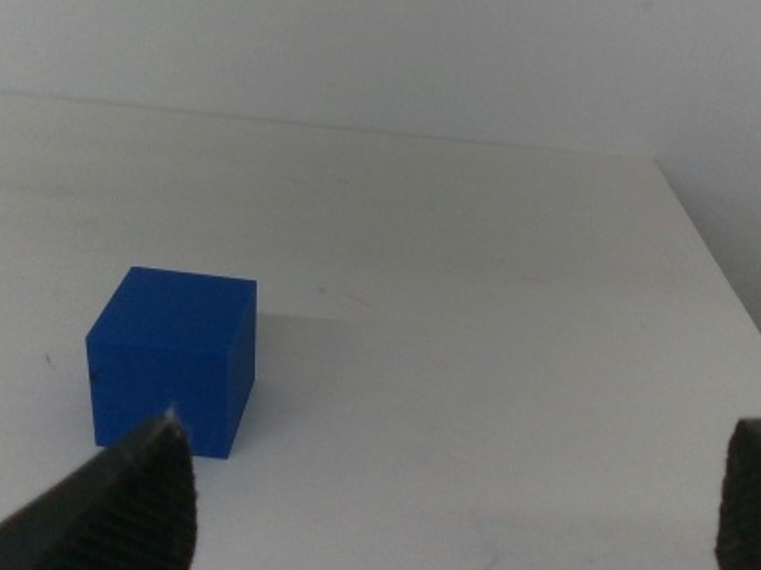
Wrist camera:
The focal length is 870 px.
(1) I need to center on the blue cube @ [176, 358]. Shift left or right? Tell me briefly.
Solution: Horizontally, the blue cube @ [176, 358] is offset from the gripper to the left.
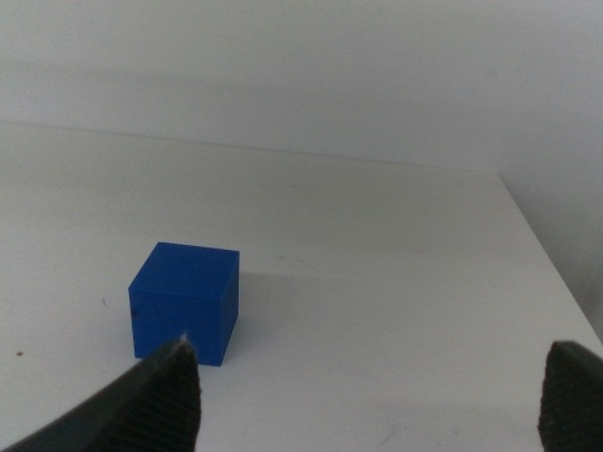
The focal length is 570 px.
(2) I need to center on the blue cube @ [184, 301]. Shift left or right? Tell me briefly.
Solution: Horizontally, the blue cube @ [184, 301] is offset from the gripper to the left.
